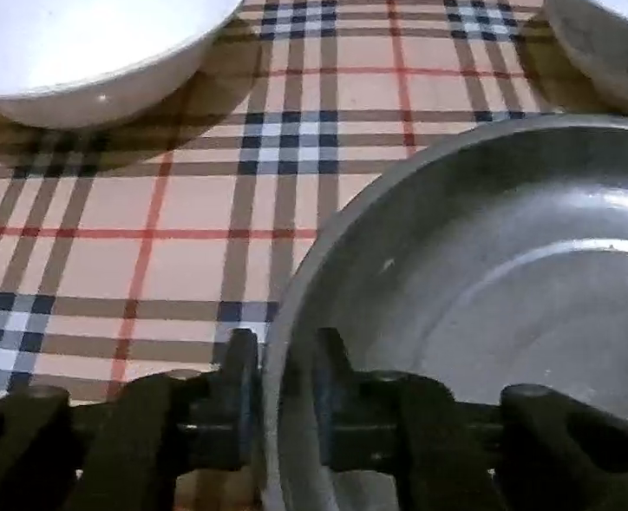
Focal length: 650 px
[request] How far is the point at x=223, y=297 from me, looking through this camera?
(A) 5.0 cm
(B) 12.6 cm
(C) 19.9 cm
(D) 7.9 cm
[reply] (C)
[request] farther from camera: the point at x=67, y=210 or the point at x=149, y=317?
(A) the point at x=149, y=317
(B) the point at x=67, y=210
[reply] (B)
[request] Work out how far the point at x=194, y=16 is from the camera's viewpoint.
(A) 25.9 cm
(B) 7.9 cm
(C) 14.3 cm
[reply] (A)
